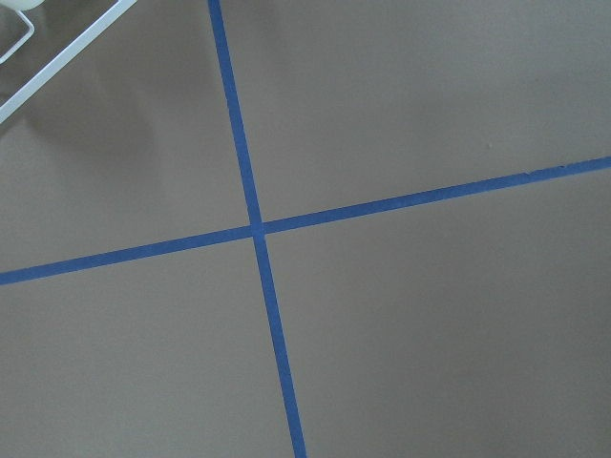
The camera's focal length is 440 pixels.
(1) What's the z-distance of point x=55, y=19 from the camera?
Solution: 36.1 cm
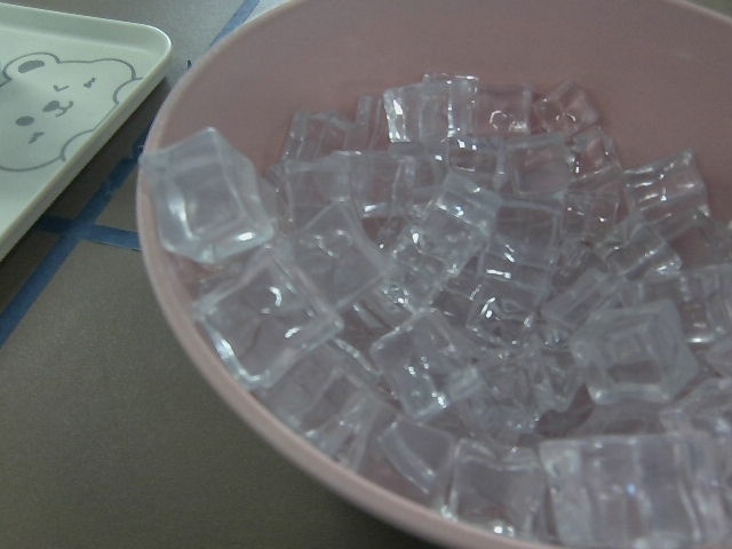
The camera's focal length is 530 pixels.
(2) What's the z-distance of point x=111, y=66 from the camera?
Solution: 32.1 cm
